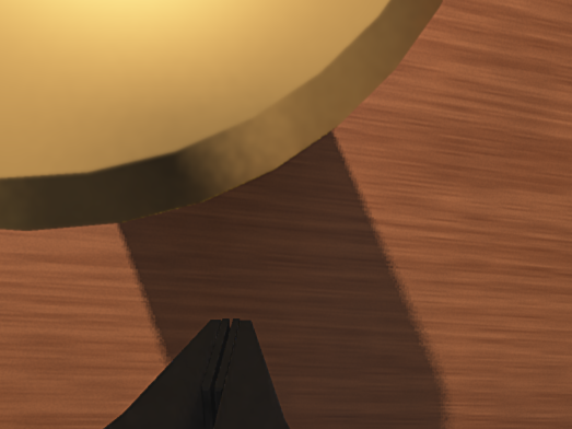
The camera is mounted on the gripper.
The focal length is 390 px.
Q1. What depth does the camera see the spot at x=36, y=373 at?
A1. 5.3 in

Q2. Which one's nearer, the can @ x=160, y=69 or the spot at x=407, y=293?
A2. the can @ x=160, y=69

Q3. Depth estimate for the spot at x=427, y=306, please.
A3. 6.0 in

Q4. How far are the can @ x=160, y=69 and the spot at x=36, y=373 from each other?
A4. 5.8 in

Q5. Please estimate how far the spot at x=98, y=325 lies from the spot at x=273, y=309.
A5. 2.4 in

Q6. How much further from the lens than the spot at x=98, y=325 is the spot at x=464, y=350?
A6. 0.8 in

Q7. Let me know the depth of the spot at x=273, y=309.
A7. 5.6 in

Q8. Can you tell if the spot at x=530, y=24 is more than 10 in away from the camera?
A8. no

